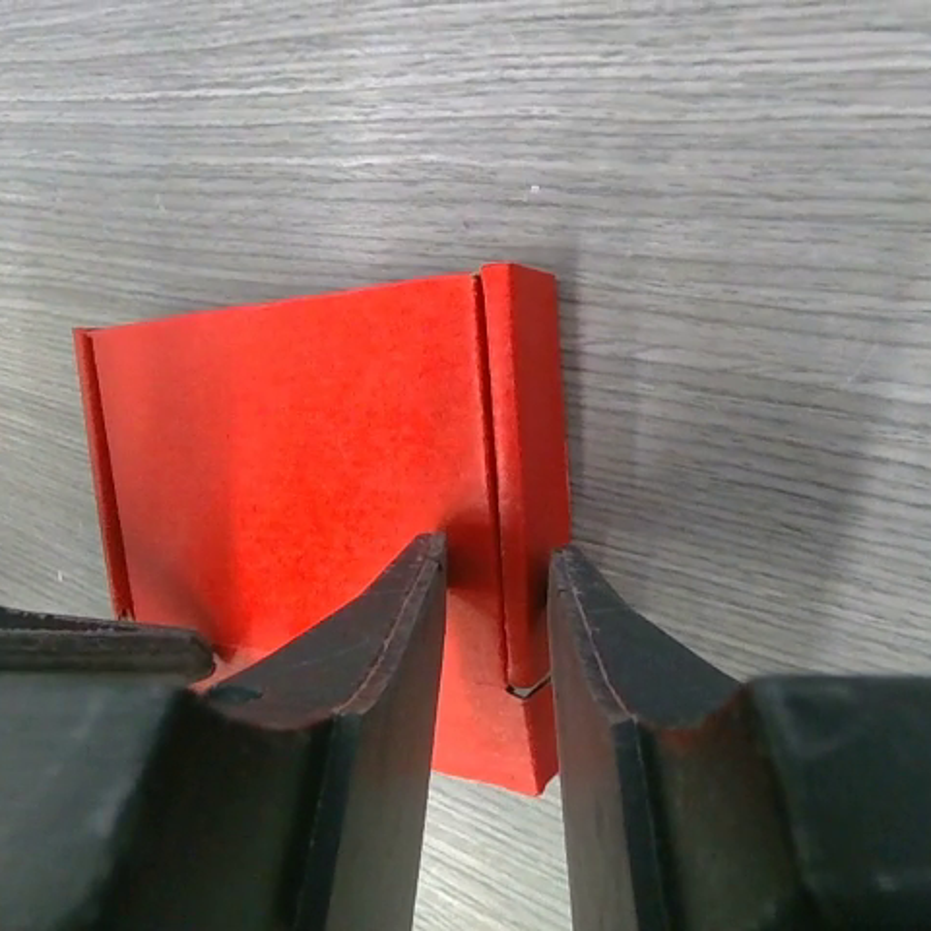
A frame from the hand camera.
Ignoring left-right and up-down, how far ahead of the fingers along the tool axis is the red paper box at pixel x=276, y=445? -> 30 millimetres.
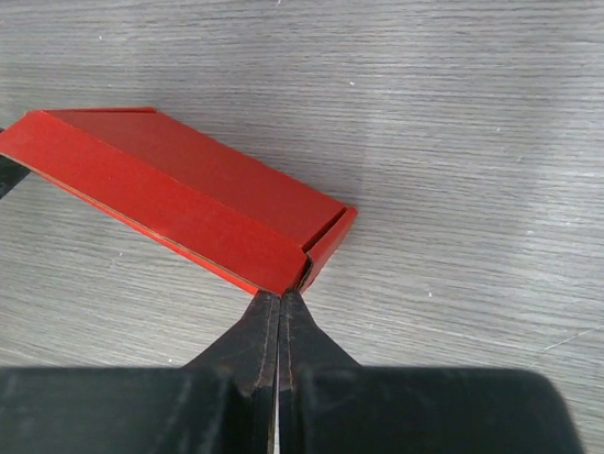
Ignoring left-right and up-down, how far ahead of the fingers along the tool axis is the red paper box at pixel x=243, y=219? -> 22 millimetres.
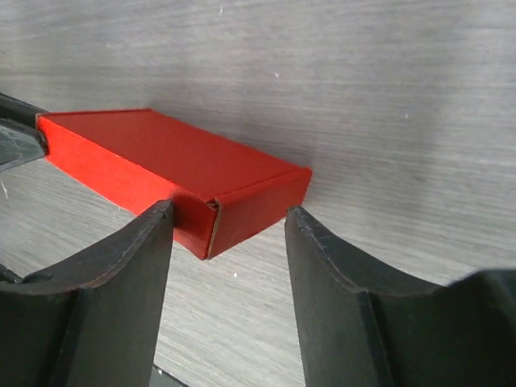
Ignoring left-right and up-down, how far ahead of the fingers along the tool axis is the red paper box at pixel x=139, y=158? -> 27 millimetres.
